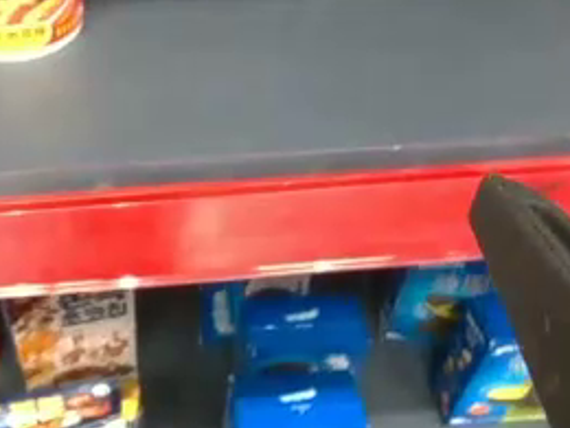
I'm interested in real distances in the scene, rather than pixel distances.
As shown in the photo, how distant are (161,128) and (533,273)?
0.199 metres

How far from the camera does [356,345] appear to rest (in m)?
0.591

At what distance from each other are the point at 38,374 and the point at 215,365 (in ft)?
0.551

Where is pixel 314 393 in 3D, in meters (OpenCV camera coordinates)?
(0.021, 0.131, 0.539)

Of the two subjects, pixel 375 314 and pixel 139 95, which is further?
pixel 375 314

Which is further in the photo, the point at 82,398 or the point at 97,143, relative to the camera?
the point at 82,398

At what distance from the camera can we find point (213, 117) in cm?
29.8

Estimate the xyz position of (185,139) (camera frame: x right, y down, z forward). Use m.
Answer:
(-0.039, -0.029, 0.286)

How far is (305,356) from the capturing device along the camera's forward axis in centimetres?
57.3

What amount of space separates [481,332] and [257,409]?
200 mm

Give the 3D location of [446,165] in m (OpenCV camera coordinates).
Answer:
(0.062, -0.019, 0.307)

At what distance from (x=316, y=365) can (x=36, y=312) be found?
0.223 meters

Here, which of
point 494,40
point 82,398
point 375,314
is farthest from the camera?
point 375,314

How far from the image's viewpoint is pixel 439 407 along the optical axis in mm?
698

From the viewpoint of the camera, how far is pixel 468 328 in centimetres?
63.8

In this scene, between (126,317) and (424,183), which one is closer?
(424,183)

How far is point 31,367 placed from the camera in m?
0.595

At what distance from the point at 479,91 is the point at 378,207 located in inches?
3.24

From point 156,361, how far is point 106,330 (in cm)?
9.2

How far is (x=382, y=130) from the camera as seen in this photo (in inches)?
12.03

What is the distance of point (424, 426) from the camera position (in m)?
0.684

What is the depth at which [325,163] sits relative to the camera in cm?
29.1

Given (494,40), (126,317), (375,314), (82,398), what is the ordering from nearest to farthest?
(494,40) → (82,398) → (126,317) → (375,314)
